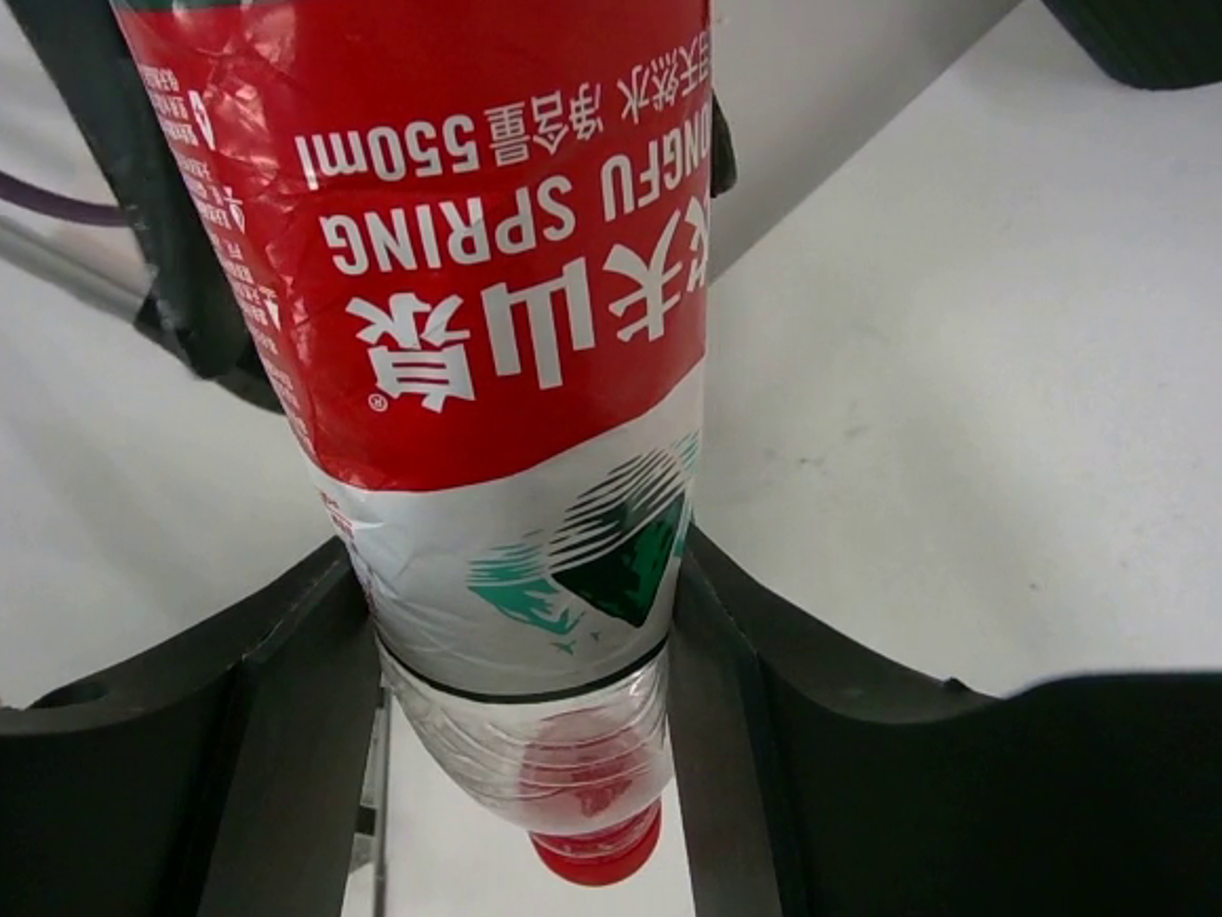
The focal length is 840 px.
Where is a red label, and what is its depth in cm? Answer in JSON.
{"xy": [447, 169], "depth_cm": 7.5}
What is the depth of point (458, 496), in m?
0.097
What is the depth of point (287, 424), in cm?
102.9
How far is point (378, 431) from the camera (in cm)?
9.3
